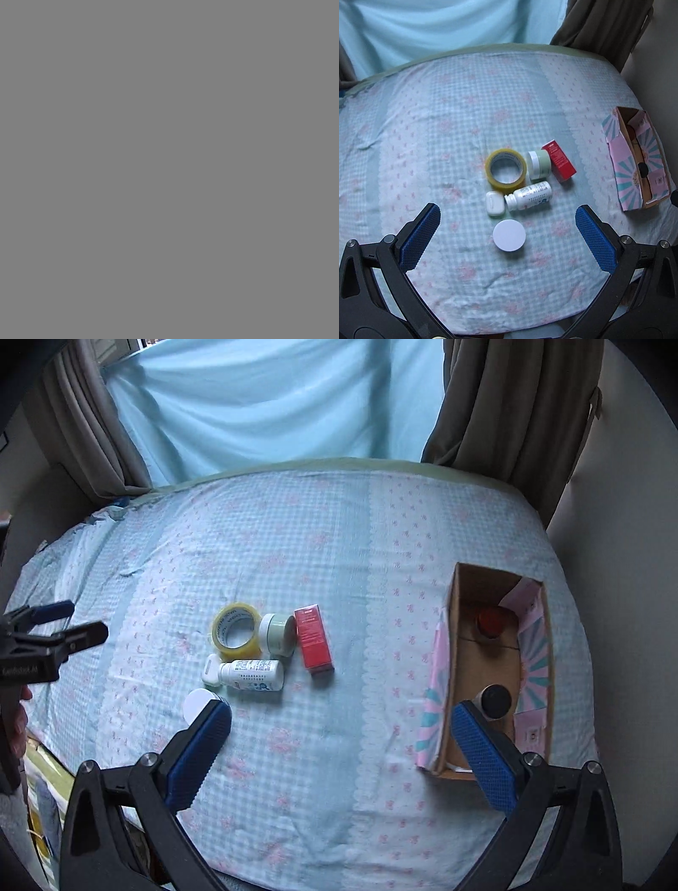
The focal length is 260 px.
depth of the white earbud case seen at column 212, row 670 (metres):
0.414
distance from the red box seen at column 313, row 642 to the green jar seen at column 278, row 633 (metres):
0.057
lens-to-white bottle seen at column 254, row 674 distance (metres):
0.381
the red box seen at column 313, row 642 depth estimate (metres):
0.404
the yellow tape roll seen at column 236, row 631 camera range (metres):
0.463
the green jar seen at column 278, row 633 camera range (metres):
0.390
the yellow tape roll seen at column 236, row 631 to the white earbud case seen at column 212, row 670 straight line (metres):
0.089
